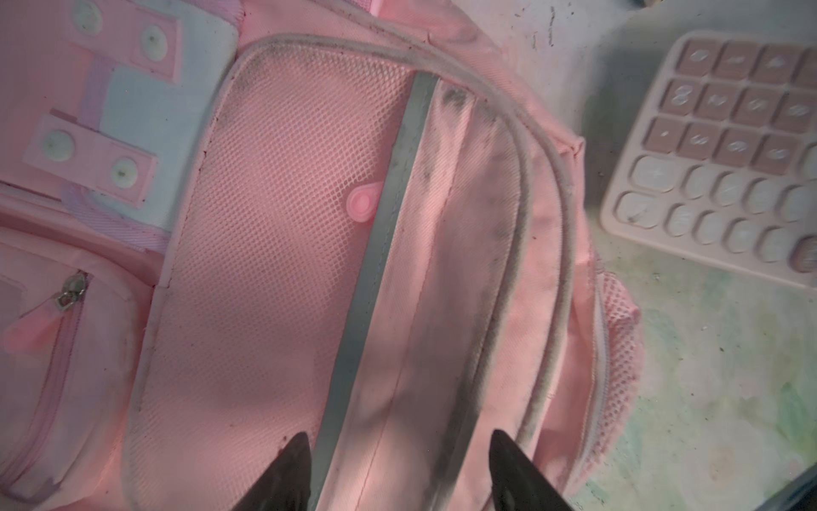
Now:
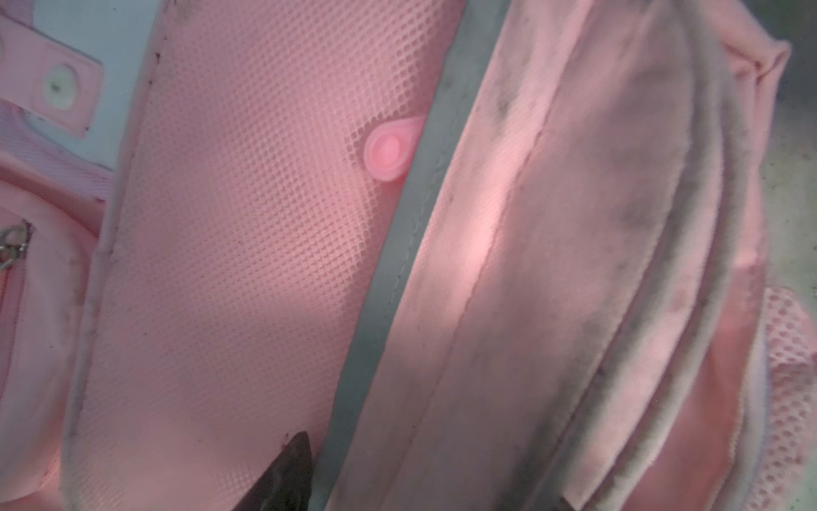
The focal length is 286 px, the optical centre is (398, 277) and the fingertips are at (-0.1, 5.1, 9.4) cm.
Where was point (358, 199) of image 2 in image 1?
[344, 234]
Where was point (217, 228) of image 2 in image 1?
[246, 262]
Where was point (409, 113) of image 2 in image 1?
[373, 179]
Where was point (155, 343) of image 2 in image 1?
[201, 351]
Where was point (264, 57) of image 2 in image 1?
[277, 149]
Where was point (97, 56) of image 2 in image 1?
[152, 151]
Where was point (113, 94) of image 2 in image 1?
[164, 178]
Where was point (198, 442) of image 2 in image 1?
[230, 427]
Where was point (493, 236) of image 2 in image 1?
[431, 250]
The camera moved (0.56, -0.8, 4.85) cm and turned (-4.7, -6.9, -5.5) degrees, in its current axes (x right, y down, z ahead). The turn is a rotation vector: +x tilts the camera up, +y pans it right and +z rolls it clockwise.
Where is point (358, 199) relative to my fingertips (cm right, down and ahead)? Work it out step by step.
Same point in image 1: (344, 234)
Lens distortion: small
Without the rotation = (344, 234) rotated by (4.7, 6.9, 5.5) degrees = (384, 207)
Parallax in x = 384 - 358 = 26 px
Pixels from centre = 384 - 398 = -14 px
Depth = (focal length * move right - pixels from centre * move ahead) / parallax = (286 * 0.56 - (-14) * 4.85) / 26 = (160.16 - (-67.9)) / 26 = 228.06 / 26 = 8.8 cm
Right of the camera ~ -1.2 cm
Down from the camera ~ -2.2 cm
Offset = (right, down, depth) - fingertips = (-1.2, -2.2, 8.8) - (-0.1, 5.1, 9.4) = (-1.1, -7.3, -0.6) cm
Would closing now pinch that exact spot? no
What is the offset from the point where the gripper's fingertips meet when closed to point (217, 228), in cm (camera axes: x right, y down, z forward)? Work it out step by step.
Same point in image 1: (246, 262)
Lens distortion: small
Without the rotation = (246, 262) rotated by (4.7, 6.9, 5.5) degrees = (290, 227)
Parallax in x = 290 - 217 = 73 px
Pixels from centre = 290 - 398 = -108 px
Depth = (focal length * move right - pixels from centre * move ahead) / parallax = (286 * 0.56 - (-108) * 4.85) / 73 = (160.16 - (-523.8)) / 73 = 683.96 / 73 = 9.4 cm
Right of the camera = (x - centre x) * depth / focal length = (217 - 398) * 9.4 / 286 = -5.9 cm
Down from the camera = (y - centre y) * depth / focal length = (228 - 277) * 9.4 / 286 = -1.6 cm
Offset = (right, down, depth) - fingertips = (-5.9, -1.6, 9.4) - (-0.1, 5.1, 9.4) = (-5.8, -6.7, 0.0) cm
Would closing now pinch that exact spot? no
